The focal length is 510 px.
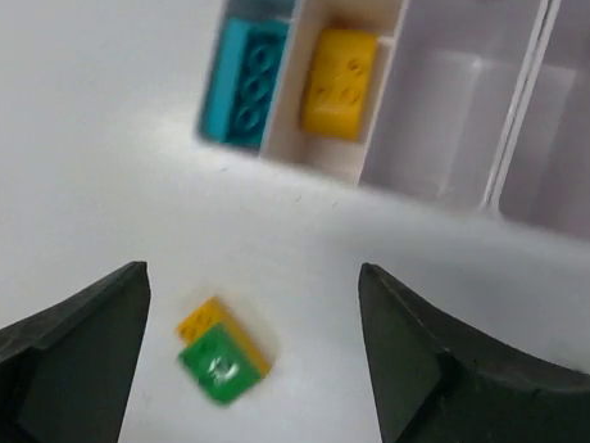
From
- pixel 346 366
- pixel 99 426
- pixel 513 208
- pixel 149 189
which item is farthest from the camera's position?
pixel 149 189

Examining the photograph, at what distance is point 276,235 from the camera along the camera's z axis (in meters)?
0.340

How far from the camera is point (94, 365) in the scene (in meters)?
0.104

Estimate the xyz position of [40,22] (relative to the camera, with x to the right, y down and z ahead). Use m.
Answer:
(-0.193, -0.151, 0.367)

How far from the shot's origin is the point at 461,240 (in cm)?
31.5

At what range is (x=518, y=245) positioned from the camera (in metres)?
0.308

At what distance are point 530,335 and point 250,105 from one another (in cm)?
21.5

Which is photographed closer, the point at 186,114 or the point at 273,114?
the point at 273,114

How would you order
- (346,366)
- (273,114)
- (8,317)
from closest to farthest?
1. (273,114)
2. (346,366)
3. (8,317)

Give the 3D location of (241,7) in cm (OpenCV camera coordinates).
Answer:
(-2.9, -11.7, 27.1)

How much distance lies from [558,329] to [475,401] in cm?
27.8

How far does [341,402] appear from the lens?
1.108ft

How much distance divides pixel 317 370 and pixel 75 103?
0.854ft

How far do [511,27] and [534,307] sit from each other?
0.173 m

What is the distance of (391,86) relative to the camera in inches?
8.62

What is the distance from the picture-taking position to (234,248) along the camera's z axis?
34.6 centimetres

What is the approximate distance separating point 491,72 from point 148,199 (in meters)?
0.239

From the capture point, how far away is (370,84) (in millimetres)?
280

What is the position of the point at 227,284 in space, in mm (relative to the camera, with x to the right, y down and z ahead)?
(-47, 43, 349)

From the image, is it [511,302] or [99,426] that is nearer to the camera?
[99,426]

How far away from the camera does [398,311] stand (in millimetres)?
106

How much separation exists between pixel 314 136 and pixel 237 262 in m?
0.100

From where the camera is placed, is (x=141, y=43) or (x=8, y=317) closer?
(x=141, y=43)
